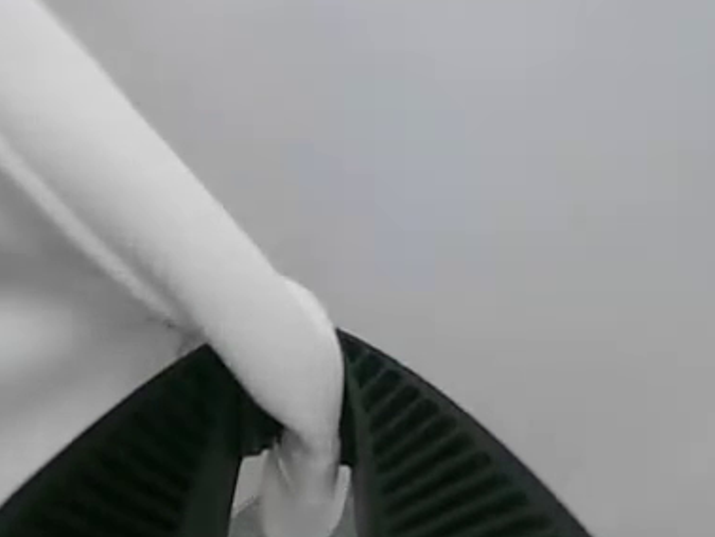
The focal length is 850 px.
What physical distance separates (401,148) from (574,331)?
0.171 metres

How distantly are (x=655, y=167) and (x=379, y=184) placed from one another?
164 millimetres

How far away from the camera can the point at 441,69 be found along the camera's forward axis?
441mm

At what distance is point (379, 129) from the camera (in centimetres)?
44.8

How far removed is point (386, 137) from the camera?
451mm

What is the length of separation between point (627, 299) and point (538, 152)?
121mm

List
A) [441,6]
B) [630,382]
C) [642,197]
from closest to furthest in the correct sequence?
[441,6]
[642,197]
[630,382]

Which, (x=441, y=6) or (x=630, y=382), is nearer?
(x=441, y=6)

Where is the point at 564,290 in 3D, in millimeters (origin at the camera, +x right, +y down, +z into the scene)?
(125, 13, 517)

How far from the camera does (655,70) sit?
0.464m

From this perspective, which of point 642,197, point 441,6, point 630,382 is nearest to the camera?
point 441,6

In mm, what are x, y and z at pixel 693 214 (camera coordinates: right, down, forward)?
(200, -32, 507)

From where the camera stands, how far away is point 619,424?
1.887 ft

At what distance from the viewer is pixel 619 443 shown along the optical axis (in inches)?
22.97

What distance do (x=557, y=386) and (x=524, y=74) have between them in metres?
0.209

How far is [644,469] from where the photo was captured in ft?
1.962

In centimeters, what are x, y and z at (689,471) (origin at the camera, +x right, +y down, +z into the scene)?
(22.8, 13.9, 60.0)

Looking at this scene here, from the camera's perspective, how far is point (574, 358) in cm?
54.4

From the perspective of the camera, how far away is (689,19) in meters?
0.453

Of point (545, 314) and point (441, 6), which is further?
point (545, 314)

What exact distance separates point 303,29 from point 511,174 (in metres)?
0.144

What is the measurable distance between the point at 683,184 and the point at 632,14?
10.9 cm
